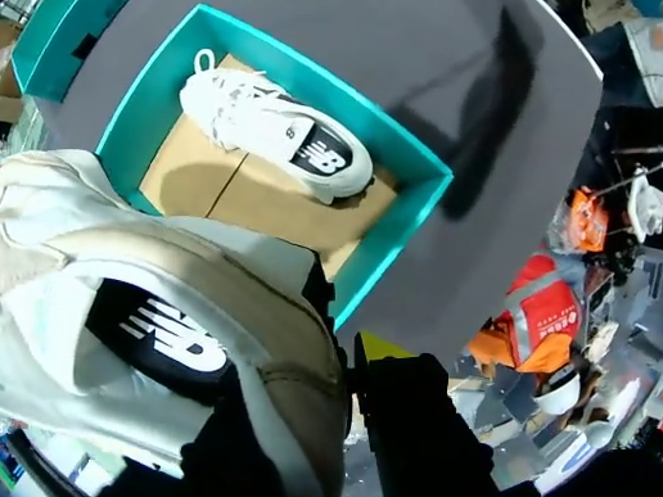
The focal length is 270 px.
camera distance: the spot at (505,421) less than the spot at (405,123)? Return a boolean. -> False
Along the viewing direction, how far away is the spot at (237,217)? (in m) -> 0.386m
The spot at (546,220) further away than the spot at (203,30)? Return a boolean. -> True
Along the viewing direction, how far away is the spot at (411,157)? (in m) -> 0.269m
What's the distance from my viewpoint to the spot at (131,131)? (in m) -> 0.273m
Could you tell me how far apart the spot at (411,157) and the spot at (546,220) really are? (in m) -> 0.355m
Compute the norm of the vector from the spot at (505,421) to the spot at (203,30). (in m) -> 2.577m
